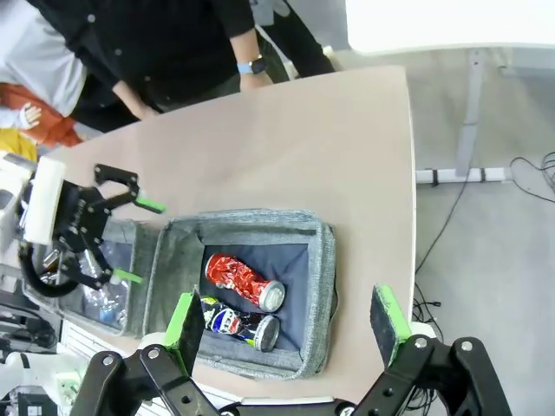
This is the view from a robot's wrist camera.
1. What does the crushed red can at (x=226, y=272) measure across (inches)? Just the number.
1.7
